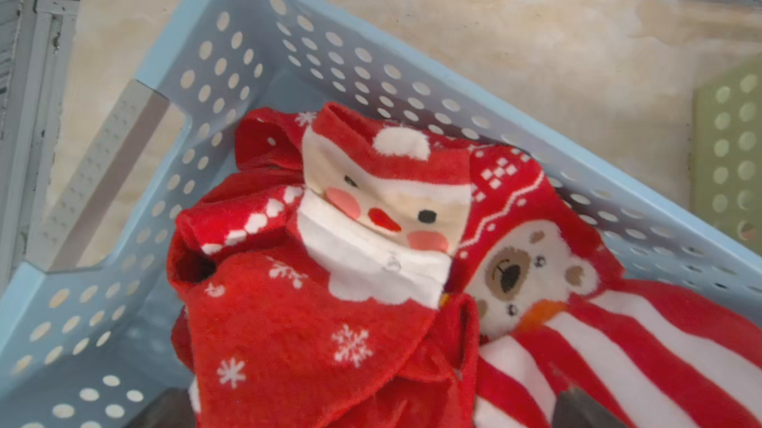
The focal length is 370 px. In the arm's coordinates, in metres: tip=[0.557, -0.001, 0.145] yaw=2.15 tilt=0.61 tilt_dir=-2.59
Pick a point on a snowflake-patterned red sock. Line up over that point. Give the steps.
Snowflake-patterned red sock: at (305, 356)
Where the gripper would land: (359, 353)
Error right in the image ~ -0.020 m
Error up in the image ~ -0.001 m
Image right, in the arm's axes = (cos(yaw), sin(yaw)) = (cos(2.15), sin(2.15)) = (-0.547, 0.837)
Image up, in the arm's axes = (-sin(yaw), cos(yaw)) = (-0.837, -0.547)
Move = error right * image right + error up * image up = -0.020 * (-0.547, 0.837) + (-0.001) * (-0.837, -0.547) = (0.012, -0.016) m
Goal = tip + move = (0.557, -0.001) + (0.012, -0.016) = (0.569, -0.017) m
Length of the move = sqrt(0.012**2 + (-0.016)**2) = 0.02000 m
Lined up already (within 0.02 m)? 0.02000 >= 0.02, so no
